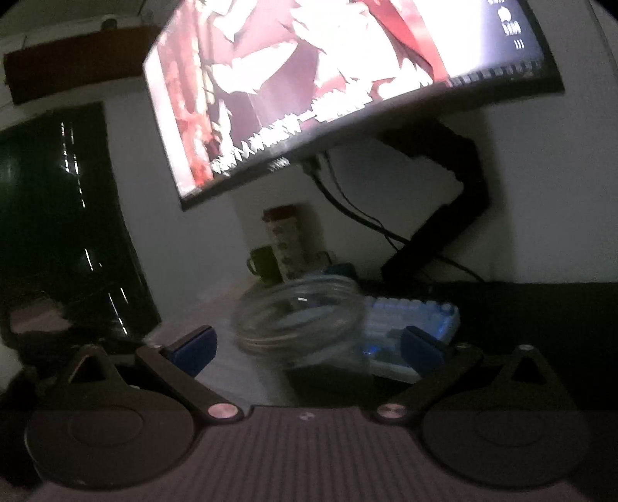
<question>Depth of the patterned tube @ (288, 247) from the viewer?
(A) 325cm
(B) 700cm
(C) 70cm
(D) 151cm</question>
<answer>(C)</answer>
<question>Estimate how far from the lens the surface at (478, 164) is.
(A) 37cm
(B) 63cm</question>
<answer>(A)</answer>
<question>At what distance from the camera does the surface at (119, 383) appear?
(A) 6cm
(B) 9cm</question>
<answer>(A)</answer>
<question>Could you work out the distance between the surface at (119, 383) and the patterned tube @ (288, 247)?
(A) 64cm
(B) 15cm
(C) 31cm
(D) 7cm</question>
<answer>(A)</answer>
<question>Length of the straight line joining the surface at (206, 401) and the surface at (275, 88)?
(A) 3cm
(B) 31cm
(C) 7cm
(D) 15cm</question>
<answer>(B)</answer>
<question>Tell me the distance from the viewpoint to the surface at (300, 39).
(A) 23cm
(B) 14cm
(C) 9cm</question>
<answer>(A)</answer>
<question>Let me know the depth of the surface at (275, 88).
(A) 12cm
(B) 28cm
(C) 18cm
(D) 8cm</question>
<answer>(B)</answer>
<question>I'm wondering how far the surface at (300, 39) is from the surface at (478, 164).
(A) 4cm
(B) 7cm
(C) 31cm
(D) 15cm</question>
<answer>(C)</answer>
